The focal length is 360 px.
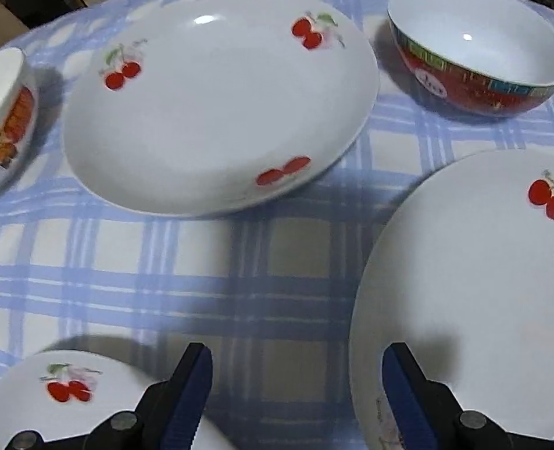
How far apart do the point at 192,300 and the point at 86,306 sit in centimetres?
6.4

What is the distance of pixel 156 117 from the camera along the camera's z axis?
0.213m

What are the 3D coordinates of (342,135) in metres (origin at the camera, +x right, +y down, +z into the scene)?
(0.032, -0.045, 0.174)

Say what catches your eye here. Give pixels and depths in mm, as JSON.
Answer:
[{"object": "red bowl", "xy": [477, 49], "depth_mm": 194}]

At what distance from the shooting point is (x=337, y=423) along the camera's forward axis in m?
0.143

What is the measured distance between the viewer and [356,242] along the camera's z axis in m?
0.170

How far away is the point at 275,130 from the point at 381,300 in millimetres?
111

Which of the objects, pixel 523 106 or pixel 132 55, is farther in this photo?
pixel 132 55

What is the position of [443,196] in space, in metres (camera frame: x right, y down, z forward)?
(0.076, -0.014, 0.153)

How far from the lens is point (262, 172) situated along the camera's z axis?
7.26 inches

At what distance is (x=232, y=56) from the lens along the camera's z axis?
22.7 cm

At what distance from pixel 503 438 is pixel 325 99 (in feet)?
0.623

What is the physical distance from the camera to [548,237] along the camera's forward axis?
156 mm

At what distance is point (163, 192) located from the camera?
186 mm

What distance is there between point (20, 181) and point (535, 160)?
1.086 feet

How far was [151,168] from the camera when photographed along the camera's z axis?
19.9 cm

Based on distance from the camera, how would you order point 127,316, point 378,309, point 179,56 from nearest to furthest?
point 378,309
point 127,316
point 179,56

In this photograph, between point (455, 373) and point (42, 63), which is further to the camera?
point (42, 63)
